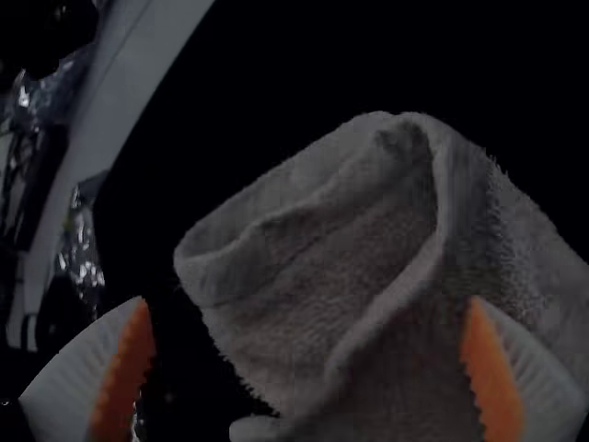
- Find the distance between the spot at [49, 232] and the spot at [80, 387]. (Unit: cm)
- about 64.6 centimetres
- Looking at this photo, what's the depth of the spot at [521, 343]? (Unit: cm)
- about 10.0 centimetres
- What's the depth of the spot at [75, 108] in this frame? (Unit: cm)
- about 71.5 centimetres
